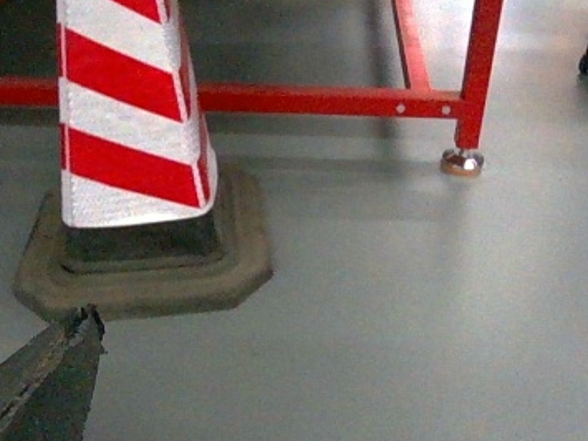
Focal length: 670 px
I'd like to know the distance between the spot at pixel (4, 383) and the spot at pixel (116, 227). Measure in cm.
89.1 centimeters.
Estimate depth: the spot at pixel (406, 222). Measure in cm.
112.2 centimeters.
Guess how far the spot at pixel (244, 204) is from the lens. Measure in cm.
110.7 centimeters.
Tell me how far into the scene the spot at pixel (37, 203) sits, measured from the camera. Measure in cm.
117.9 centimeters.
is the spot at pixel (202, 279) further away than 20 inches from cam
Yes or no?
Yes.
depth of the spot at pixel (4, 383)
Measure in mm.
84 millimeters.
